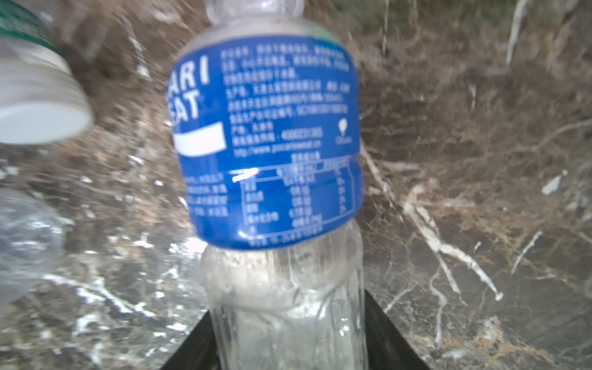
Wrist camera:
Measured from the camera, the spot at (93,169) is 0.136 metres away.
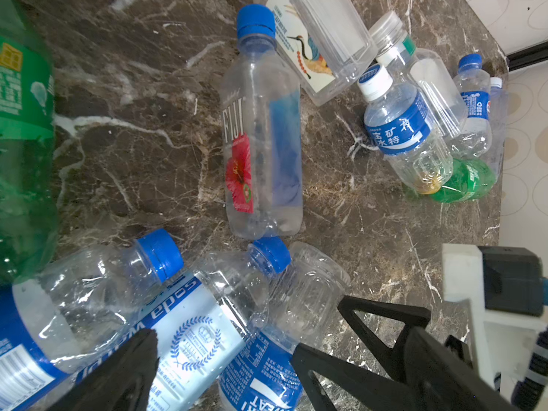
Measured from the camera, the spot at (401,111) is 0.257 metres away.
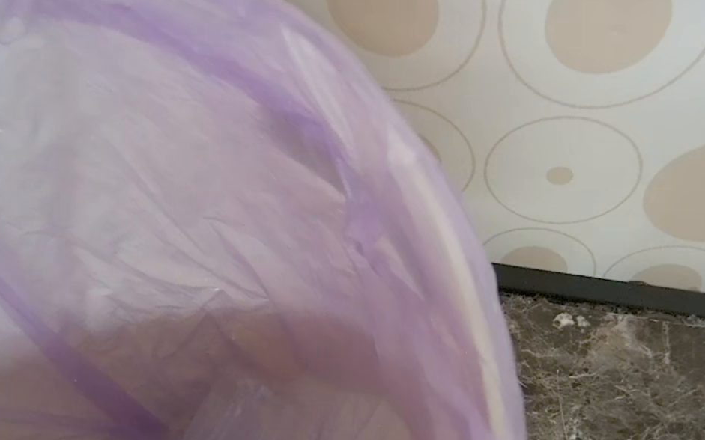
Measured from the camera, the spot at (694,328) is 0.356 metres away.
